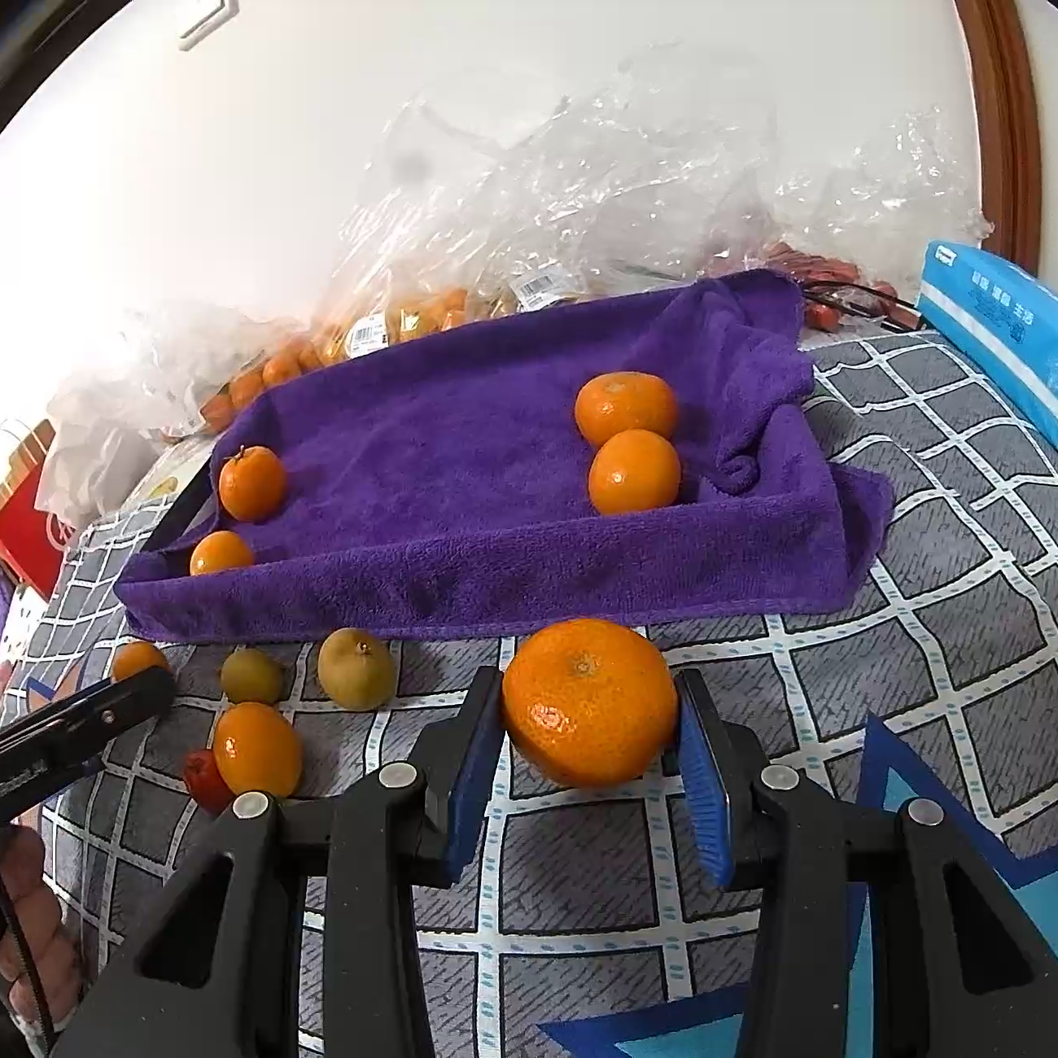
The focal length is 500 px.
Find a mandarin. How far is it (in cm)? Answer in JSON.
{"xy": [590, 703], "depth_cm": 9.8}
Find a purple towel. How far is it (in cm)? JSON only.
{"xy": [437, 461], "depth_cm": 23.9}
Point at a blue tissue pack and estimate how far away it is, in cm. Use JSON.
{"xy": [970, 284], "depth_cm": 19.3}
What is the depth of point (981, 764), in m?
0.09
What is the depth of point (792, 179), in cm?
33.1
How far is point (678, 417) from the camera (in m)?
0.20
